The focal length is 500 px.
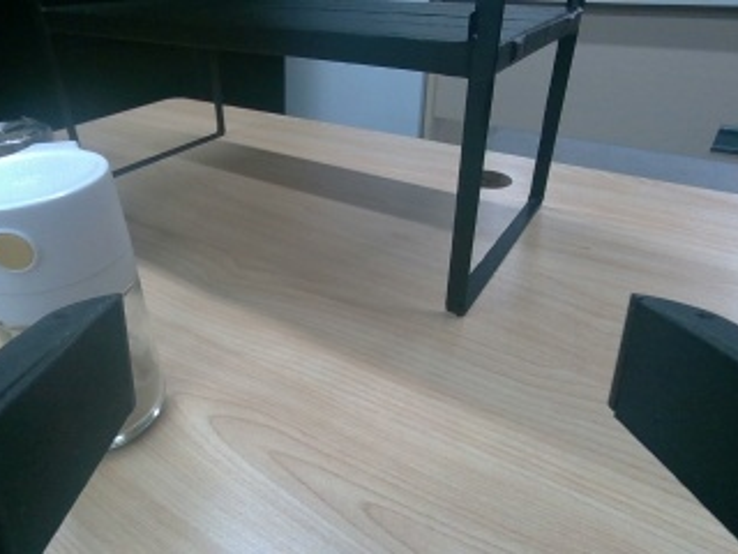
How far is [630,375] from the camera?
0.311ft

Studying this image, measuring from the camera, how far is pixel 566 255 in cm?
47.8

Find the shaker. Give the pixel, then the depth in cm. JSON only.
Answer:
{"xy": [54, 264], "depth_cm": 20.1}

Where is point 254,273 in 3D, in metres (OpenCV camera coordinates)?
(-0.103, -0.003, 0.443)

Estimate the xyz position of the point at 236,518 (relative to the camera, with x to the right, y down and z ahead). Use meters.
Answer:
(-0.067, 0.121, 0.246)

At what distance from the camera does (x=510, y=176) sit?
64.1 centimetres

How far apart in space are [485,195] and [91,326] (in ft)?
1.819

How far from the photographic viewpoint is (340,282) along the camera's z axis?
0.434 meters

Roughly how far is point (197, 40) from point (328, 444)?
11.85 inches

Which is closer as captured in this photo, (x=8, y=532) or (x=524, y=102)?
(x=8, y=532)

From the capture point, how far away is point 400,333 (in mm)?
376

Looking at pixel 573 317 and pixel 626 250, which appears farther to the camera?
pixel 626 250

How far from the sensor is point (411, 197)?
0.583 metres

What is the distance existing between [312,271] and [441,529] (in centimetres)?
25.5

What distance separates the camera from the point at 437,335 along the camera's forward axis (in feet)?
1.232

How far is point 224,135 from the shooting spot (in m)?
0.781

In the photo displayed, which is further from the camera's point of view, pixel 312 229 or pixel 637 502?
pixel 312 229

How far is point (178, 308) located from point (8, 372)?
35.6 cm
